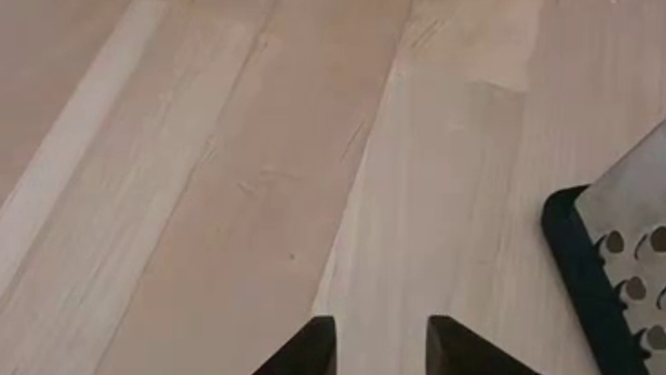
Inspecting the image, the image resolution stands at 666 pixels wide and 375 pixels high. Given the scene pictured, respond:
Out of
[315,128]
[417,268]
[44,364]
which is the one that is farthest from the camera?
[315,128]

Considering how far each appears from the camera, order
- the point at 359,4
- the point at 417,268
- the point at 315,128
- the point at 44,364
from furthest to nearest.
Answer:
1. the point at 359,4
2. the point at 315,128
3. the point at 417,268
4. the point at 44,364

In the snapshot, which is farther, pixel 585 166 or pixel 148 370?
pixel 585 166

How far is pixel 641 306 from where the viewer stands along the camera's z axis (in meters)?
0.15

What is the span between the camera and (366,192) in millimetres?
180

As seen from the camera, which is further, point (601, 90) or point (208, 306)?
point (601, 90)

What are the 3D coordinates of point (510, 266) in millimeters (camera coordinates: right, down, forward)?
(52, 23, 172)

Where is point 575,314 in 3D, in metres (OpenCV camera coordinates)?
(0.069, 0.036, 0.166)

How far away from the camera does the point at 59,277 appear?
156 millimetres

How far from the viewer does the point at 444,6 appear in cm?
22.3

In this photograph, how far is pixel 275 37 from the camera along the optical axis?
0.679 ft

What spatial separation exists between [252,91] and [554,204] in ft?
0.33

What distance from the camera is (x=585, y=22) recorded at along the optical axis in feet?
0.74

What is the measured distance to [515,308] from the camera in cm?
16.5

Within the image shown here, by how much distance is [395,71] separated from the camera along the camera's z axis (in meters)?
0.20

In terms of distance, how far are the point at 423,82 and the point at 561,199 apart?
6.1 cm

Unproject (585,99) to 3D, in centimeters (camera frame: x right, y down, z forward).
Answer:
(8.7, -3.0, 20.7)

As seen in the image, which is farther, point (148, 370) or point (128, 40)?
point (128, 40)

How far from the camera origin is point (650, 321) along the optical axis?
143mm

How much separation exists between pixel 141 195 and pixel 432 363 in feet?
0.35

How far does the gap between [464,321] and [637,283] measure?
0.04m

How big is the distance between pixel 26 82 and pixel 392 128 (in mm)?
117

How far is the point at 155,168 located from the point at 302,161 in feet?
0.15
